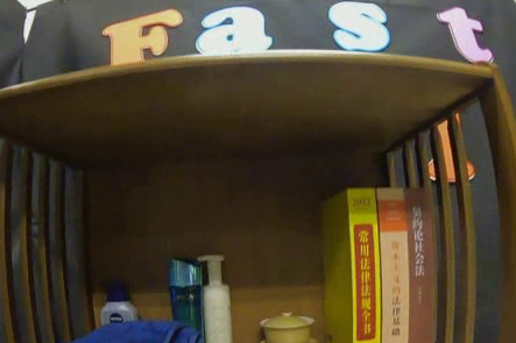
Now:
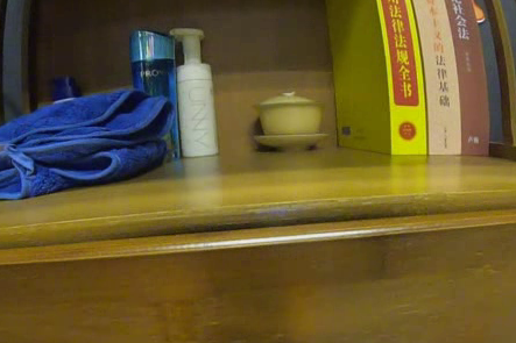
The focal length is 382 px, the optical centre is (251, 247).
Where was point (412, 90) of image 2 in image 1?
[371, 328]
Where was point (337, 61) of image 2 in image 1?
[326, 279]
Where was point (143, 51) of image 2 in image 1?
[178, 279]
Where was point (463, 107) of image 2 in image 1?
[410, 333]
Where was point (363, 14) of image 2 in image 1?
[343, 258]
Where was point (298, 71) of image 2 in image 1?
[296, 286]
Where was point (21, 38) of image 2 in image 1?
[76, 237]
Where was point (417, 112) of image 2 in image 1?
out of view
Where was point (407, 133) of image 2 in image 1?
out of view
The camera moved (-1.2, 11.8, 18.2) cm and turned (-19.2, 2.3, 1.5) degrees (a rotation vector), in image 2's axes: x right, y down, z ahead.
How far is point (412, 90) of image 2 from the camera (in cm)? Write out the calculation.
In image 1: (371, 328)
Lens distortion: too large to triangulate
Estimated depth ≈ 30.0 cm
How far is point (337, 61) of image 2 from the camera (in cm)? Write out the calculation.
In image 1: (326, 279)
Lens distortion: too large to triangulate
Estimated depth ≈ 41.7 cm
